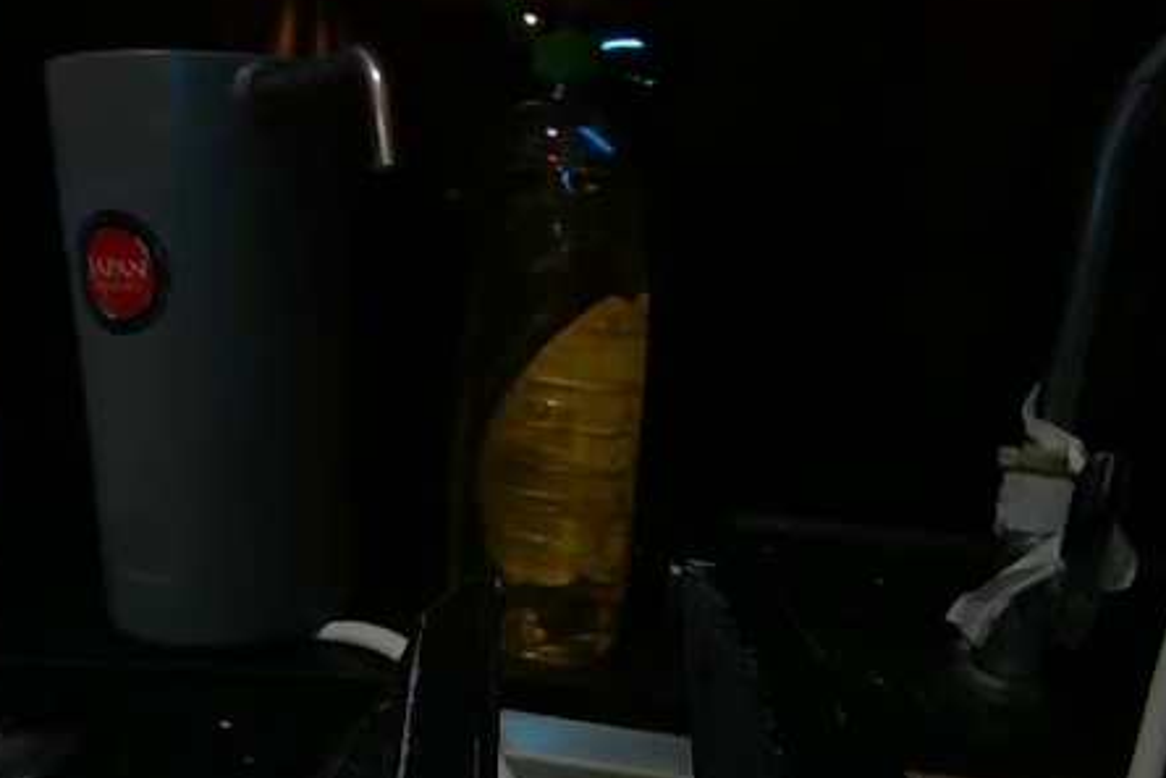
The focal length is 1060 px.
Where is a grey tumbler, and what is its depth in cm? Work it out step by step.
Location: (210, 171)
Edge pixels: (216, 56), (240, 642)
Span in the image = √((240 - 216)² + (642 - 56)²) = 586 px
Actual span ≈ 22.7 cm
Distance = focal length · actual span / span in the image = 1060 · 22.7 / 586 = 41.1 cm
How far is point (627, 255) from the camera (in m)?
0.412
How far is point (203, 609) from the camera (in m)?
0.428
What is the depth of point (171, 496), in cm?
41.6
